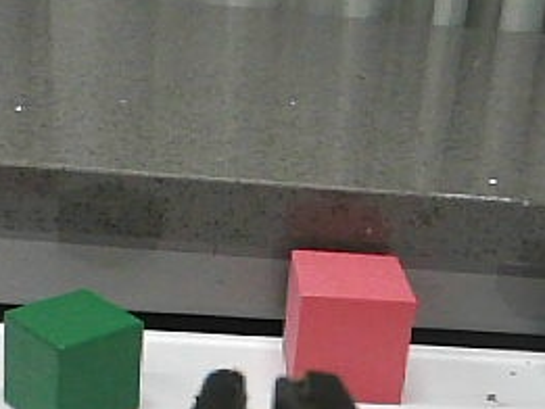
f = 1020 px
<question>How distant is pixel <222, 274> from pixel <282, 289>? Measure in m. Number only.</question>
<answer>0.036</answer>
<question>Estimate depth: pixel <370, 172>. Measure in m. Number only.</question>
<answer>0.597</answer>
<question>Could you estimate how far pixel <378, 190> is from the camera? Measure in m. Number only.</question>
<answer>0.568</answer>
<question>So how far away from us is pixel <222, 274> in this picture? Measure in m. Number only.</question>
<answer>0.588</answer>
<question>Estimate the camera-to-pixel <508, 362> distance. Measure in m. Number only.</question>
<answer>0.592</answer>
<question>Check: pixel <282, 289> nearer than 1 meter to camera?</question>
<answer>yep</answer>
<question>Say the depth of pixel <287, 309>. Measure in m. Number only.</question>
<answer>0.564</answer>
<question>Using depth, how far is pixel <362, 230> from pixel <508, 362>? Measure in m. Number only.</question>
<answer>0.116</answer>
